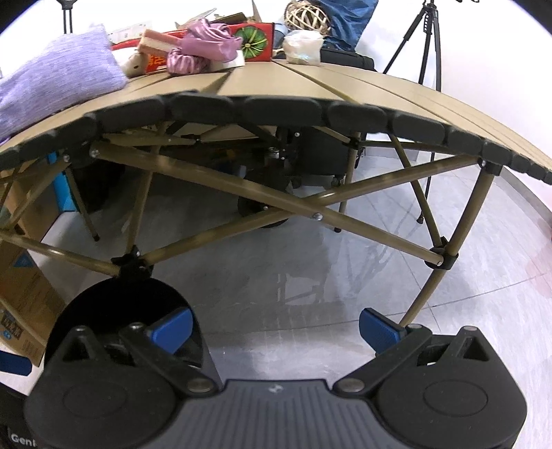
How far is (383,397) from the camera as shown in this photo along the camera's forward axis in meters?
0.049

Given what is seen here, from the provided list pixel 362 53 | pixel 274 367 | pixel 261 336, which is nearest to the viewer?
pixel 274 367

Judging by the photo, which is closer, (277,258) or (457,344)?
(457,344)

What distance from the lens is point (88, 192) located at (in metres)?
0.744

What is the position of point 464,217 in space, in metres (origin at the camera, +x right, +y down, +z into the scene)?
(0.229, -0.040, 0.251)

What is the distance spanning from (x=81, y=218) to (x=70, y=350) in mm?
1053

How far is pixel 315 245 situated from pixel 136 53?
656 mm

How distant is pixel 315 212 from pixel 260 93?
0.457 feet

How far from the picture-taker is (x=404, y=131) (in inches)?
3.60

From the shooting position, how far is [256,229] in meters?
0.790

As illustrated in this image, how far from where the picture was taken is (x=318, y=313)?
0.588 m

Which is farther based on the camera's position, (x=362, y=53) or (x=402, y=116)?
(x=362, y=53)

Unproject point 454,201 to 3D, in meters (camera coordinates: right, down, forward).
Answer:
(0.866, -0.233, 1.024)

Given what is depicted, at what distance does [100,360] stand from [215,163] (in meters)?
1.095

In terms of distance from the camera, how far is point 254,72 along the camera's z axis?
0.555 ft

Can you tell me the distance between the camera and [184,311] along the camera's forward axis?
11.9 cm

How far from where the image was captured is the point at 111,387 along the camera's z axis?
4.6 cm
